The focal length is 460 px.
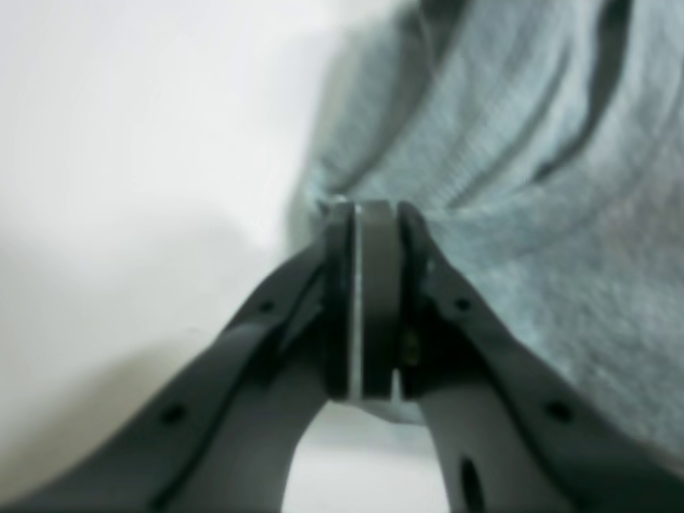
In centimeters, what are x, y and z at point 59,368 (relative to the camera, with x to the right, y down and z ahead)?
(-12.3, 4.9, 20.9)

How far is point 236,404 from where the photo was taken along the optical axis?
2.64 inches

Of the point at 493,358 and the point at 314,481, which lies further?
the point at 314,481

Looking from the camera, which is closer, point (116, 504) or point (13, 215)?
point (116, 504)

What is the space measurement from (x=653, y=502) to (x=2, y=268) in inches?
10.12

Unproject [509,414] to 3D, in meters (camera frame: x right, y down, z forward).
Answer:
(0.023, 0.022, 0.062)

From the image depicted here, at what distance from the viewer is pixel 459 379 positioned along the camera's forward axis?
0.08 metres

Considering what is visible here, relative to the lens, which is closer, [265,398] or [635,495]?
[635,495]

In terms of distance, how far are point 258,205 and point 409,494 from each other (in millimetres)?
138

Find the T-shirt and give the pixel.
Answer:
[669, 247]

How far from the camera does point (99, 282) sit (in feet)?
0.70

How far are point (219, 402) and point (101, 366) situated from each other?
16.9 centimetres

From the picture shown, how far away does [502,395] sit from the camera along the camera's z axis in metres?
0.06

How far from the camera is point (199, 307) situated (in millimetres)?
207

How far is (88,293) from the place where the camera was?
0.701 feet

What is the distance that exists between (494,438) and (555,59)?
0.17m

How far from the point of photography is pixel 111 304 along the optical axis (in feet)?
0.69

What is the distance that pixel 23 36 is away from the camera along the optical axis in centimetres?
24.3
